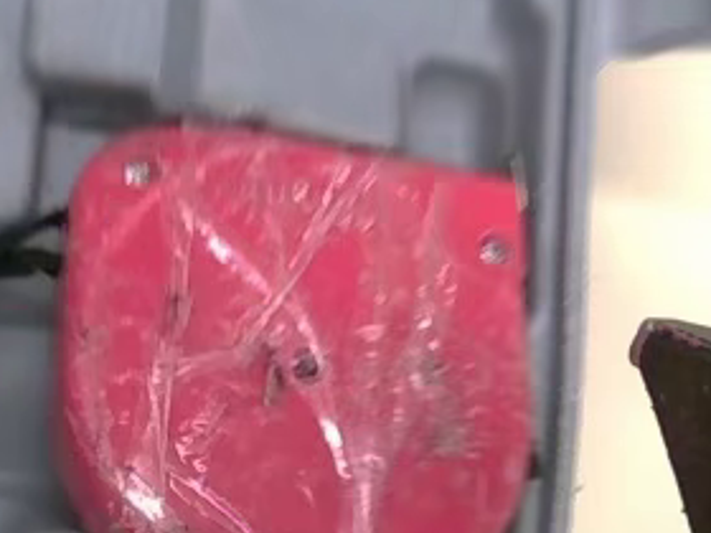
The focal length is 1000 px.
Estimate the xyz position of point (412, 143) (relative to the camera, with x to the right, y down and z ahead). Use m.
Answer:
(0.008, -0.017, 0.140)

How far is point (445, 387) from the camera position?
124 mm

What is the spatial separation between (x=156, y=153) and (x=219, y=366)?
0.087 feet

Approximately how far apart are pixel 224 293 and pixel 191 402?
13mm

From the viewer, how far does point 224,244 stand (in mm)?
115

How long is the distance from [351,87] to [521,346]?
1.57 inches

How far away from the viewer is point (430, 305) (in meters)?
0.125

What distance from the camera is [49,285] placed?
4.80 inches

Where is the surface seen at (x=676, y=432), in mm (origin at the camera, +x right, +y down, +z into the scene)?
(31, 16, 100)

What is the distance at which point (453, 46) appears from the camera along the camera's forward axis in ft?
0.465

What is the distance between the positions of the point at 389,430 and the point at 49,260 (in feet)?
0.152

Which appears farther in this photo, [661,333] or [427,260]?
[427,260]

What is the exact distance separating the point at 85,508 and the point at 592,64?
8.7cm

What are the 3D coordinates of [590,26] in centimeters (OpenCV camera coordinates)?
(3.1, -3.2, 13.7)

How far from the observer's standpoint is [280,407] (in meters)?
0.115

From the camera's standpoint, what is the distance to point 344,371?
11.9 centimetres

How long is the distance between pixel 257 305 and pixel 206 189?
15 mm

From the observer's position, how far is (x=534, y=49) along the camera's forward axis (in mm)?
140

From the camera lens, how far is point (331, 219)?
0.121 meters
